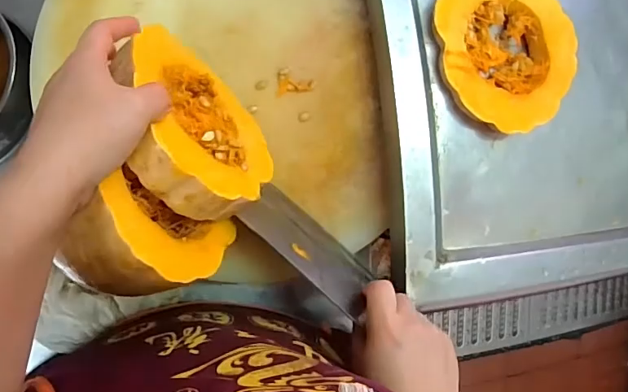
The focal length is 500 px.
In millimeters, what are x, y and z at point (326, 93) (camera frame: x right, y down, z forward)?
(13, -94, 459)

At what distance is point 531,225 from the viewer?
469 millimetres

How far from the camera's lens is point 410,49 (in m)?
0.42

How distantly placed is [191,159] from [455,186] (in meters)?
0.25

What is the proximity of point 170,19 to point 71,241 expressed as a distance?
234mm

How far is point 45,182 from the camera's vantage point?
225 mm

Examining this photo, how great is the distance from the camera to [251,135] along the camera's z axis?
413 millimetres

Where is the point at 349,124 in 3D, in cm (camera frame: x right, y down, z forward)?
(3.5, -6.6, 46.6)

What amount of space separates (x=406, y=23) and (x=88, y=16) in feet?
0.94

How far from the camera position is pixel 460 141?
451 millimetres

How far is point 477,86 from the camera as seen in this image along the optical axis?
1.398 feet

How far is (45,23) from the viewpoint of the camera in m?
0.40

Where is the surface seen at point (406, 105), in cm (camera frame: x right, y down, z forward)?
(8.1, -7.7, 42.2)

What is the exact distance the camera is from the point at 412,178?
0.42 metres

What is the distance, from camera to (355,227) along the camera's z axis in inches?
18.36

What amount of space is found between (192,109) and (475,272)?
28.5 cm
